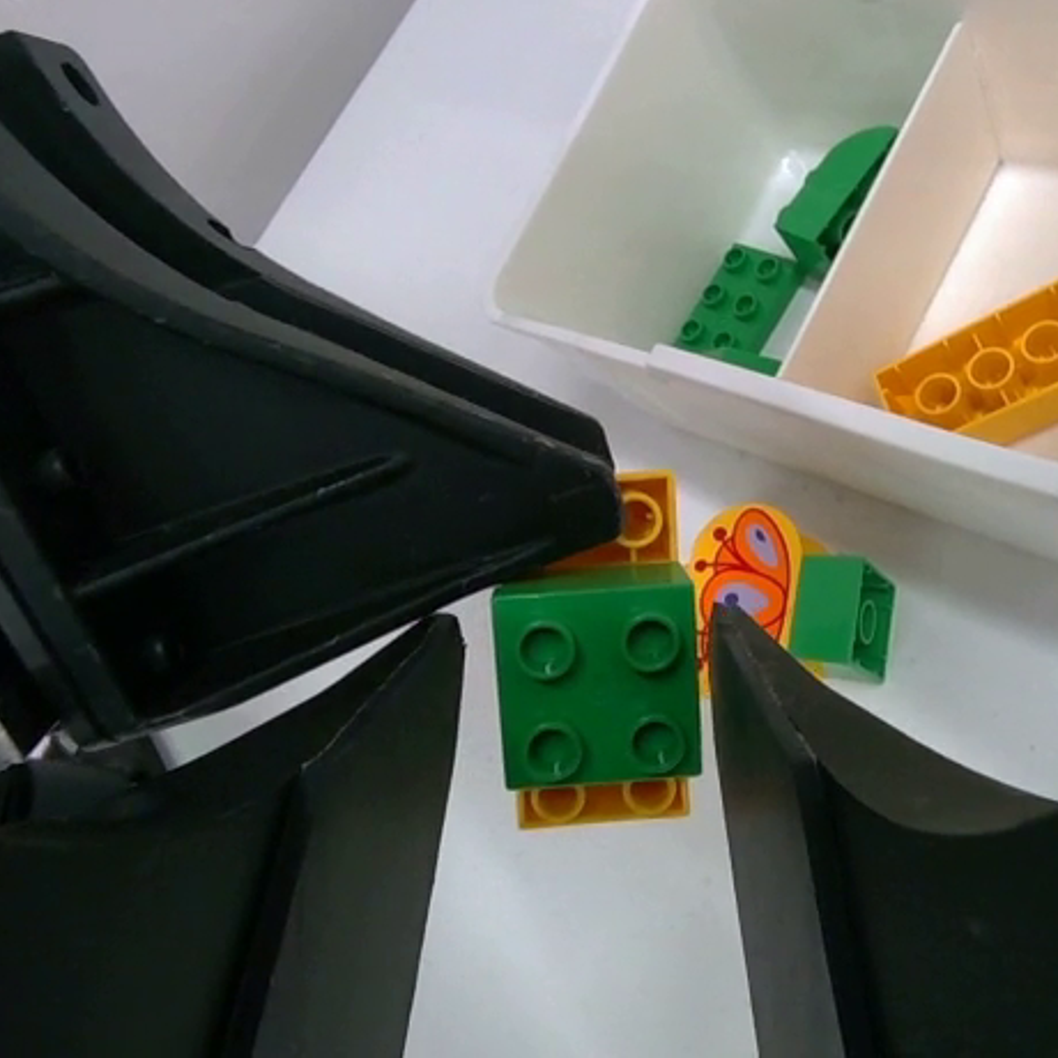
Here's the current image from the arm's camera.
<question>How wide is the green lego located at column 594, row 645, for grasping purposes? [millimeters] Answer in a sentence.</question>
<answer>I'd say 30 mm.</answer>
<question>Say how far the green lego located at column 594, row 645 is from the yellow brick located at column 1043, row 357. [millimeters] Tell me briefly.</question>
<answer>Just about 189 mm.</answer>
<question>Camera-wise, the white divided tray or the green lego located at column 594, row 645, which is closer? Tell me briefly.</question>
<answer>the green lego</answer>
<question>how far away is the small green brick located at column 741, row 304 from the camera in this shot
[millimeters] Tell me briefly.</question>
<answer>Around 335 mm.</answer>
